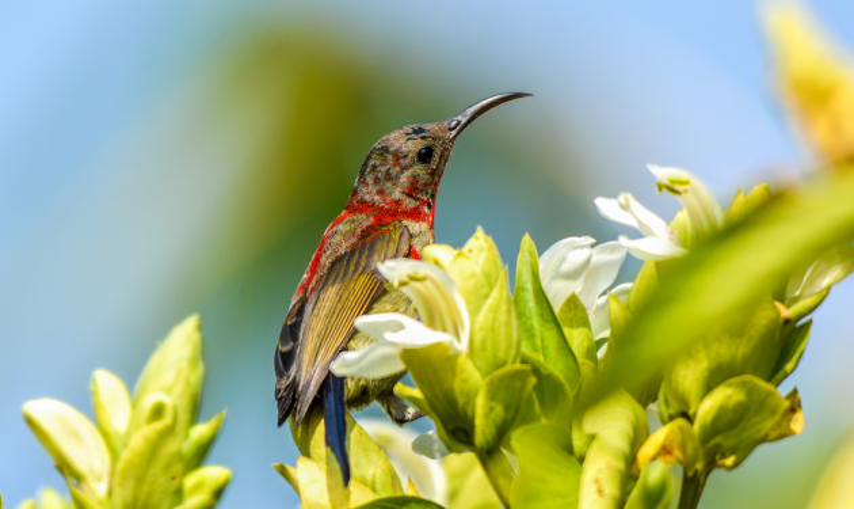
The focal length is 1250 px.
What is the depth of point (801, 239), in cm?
17.9
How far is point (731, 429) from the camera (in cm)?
25.7
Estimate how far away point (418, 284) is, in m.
0.27
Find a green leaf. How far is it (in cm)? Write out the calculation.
Pixel: (540, 318)
Edge pixels: (522, 239), (571, 387)
Size in the image = sqrt((571 - 522)^2 + (387 - 239)^2) = 156 px
Real size: about 3.3 cm
Depth = focal length * real size / size in the image = 1250 * 3.3 / 156 = 26.4 cm
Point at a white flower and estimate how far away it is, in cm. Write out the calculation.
Pixel: (405, 327)
Edge pixels: (338, 375), (453, 283)
Size in the image = sqrt((453 - 338)^2 + (375 - 283)^2) = 147 px
Real size: about 3.1 cm
Depth = focal length * real size / size in the image = 1250 * 3.1 / 147 = 26.4 cm
